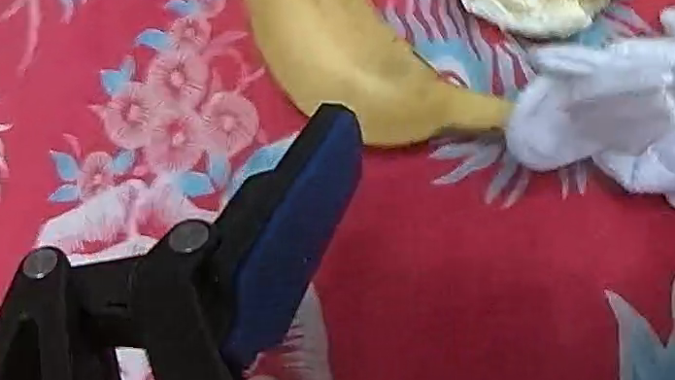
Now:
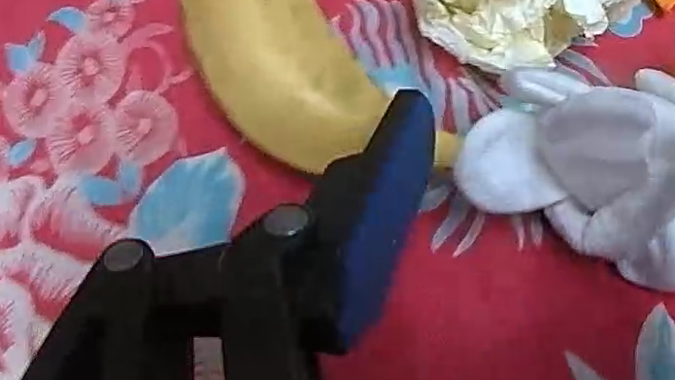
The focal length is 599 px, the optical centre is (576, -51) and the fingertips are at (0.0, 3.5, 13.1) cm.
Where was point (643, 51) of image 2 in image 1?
out of view
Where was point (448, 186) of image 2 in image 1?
[498, 145]
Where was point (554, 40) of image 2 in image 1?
out of view
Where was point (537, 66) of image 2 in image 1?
[572, 26]
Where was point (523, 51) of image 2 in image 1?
[558, 13]
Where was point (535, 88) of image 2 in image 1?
[552, 61]
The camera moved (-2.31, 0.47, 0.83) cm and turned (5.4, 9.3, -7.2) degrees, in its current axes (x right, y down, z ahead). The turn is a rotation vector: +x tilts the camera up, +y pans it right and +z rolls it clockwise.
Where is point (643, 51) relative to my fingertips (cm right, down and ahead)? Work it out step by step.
Match in image 1: out of view, so can't triangulate
Estimated depth ≈ 21.3 cm
Right of the camera = (x − centre x) × depth ÷ focal length = (643 − 576) × 21.3 ÷ 599 = 2.4 cm
Down from the camera = (y − centre y) × depth ÷ focal length = (51 − (-51)) × 21.3 ÷ 599 = 3.6 cm
Offset = (right, down, depth) − fingertips = (2.4, 3.6, 21.3) − (0.0, 3.5, 13.1) = (2.4, 0.1, 8.2) cm
Would the fingertips close on that exact spot? no
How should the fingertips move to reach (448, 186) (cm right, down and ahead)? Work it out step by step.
Match in image 1: (498, 145)
Lens distortion: large, but it has little effect on this depth
With the camera's turn undone = (498, 145) rotated by (-5.4, -9.3, 7.2) degrees = (361, 200)
Disparity in x = 361 − 448 = -87 px
Pixels from centre = 361 − 576 = -215 px
Depth = (focal length × move right − pixels from centre × move ahead) ÷ disparity = (599 × (-2.31) − (-215) × 0.83) ÷ (-87) = (-1383.69 − (-178.45)) ÷ (-87) = -1205.24 ÷ (-87) = 13.9 cm
Right of the camera ≈ -3.2 cm
Down from the camera ≈ 5.9 cm
Offset = (right, down, depth) − fingertips = (-3.2, 5.9, 13.9) − (0.0, 3.5, 13.1) = (-3.2, 2.4, 0.8) cm
Would the fingertips close on that exact spot? no
